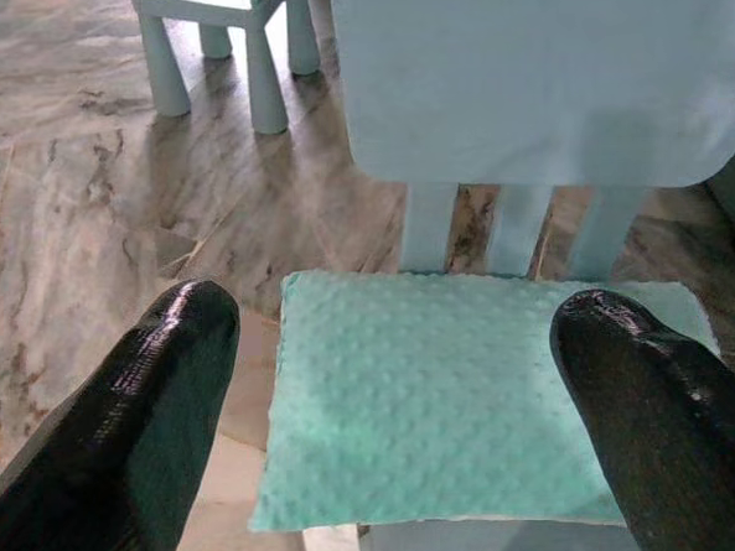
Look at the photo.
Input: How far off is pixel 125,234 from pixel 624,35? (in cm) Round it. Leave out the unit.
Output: 90
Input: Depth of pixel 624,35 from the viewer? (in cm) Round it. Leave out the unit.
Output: 36
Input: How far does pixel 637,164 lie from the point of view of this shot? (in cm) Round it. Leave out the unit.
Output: 44
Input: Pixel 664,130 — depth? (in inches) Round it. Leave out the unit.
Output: 17
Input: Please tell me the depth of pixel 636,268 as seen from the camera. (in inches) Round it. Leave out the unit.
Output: 38
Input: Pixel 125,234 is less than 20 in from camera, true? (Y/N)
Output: N
